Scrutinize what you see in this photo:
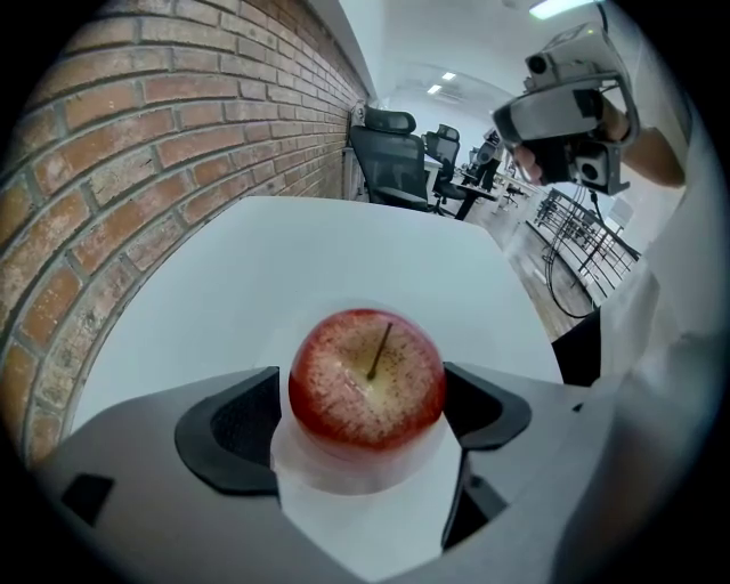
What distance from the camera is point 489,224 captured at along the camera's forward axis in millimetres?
2315

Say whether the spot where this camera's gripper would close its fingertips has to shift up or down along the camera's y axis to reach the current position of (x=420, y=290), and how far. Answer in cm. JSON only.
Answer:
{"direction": "up", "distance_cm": 5.0}

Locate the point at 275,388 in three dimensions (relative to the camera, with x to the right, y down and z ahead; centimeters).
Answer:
(-5.3, 6.1, 8.9)

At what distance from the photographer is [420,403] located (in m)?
0.066

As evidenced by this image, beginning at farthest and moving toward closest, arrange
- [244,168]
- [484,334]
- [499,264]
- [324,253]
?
1. [244,168]
2. [499,264]
3. [324,253]
4. [484,334]

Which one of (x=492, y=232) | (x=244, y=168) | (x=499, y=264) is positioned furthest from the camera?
(x=492, y=232)

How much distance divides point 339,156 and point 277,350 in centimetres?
137.8

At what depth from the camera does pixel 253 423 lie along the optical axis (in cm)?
6.6

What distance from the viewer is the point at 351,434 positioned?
59 mm

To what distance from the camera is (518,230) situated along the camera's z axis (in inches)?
93.50

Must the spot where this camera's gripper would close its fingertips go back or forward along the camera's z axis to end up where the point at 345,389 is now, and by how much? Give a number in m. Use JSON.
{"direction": "back", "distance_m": 0.042}

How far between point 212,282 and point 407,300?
243 mm

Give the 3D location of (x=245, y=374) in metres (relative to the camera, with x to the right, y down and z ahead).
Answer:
(-0.065, 0.049, 0.080)

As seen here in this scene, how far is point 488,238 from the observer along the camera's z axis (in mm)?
304

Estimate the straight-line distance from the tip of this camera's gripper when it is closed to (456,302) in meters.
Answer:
0.135

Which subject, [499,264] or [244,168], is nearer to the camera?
[499,264]

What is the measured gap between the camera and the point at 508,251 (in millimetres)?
1827

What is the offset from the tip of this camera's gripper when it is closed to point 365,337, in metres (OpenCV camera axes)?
(-0.006, -0.029, -0.027)

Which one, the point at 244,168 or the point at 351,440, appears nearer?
the point at 351,440

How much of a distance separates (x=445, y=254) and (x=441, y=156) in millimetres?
2438

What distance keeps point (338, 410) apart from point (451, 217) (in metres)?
2.344

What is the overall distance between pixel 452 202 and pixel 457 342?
2.861m

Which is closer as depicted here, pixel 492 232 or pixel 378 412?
pixel 378 412

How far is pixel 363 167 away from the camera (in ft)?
2.474

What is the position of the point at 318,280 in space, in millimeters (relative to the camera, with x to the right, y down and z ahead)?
(-50, -9, 195)

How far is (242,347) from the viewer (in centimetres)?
13.5

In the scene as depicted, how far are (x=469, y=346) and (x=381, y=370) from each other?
129 mm
